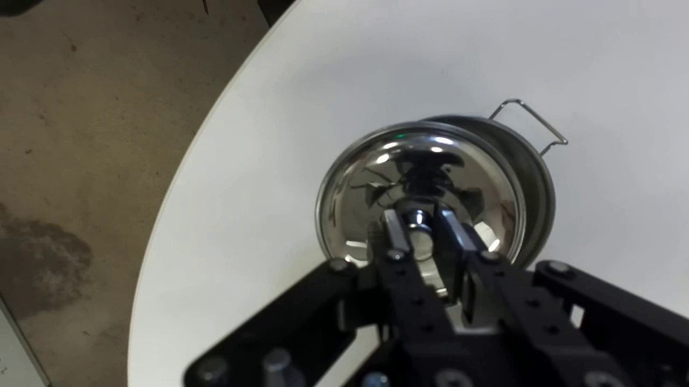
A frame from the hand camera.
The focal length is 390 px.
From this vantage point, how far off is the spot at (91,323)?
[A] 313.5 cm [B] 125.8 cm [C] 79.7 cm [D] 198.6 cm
[B] 125.8 cm
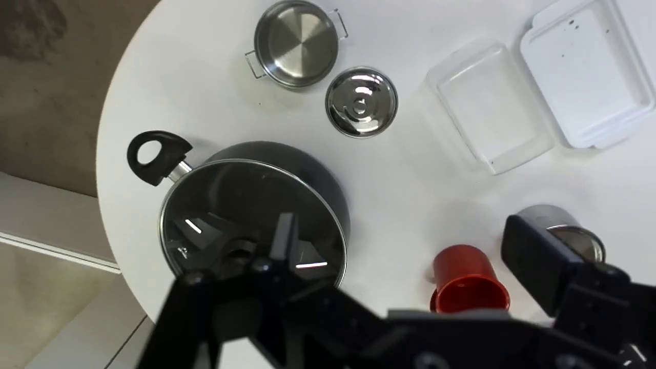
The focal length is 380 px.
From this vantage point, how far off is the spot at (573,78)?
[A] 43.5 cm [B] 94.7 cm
[A] 43.5 cm
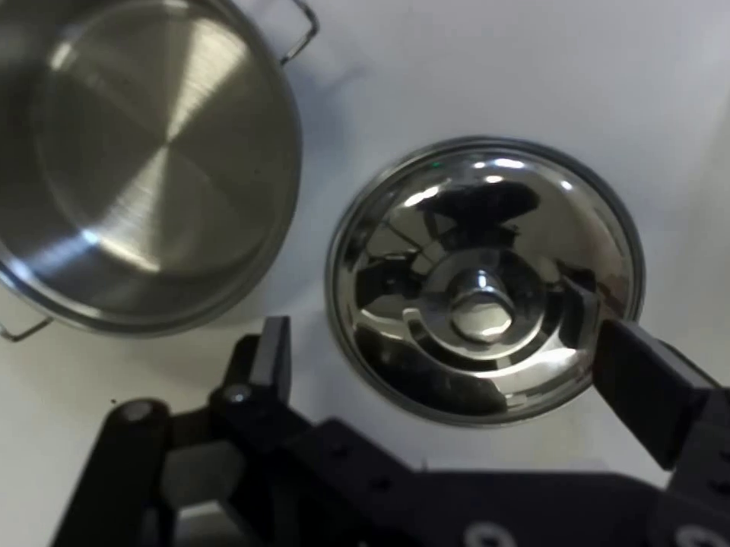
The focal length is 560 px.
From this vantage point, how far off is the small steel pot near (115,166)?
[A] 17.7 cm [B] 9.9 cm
[A] 17.7 cm
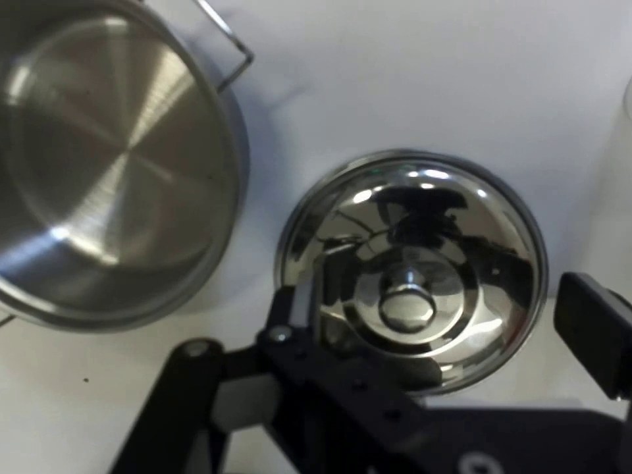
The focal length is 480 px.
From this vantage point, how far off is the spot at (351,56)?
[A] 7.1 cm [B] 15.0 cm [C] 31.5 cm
[B] 15.0 cm
